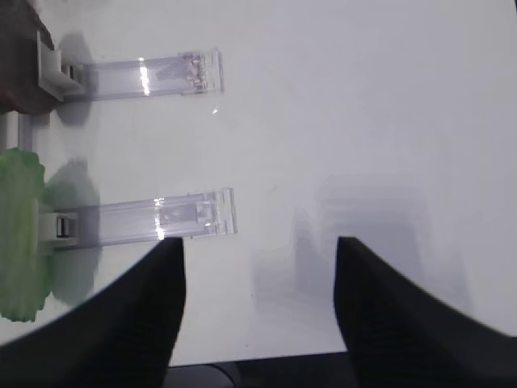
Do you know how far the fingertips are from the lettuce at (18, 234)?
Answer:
20.6 centimetres
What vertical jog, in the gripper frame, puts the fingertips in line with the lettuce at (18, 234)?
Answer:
5.8 centimetres down
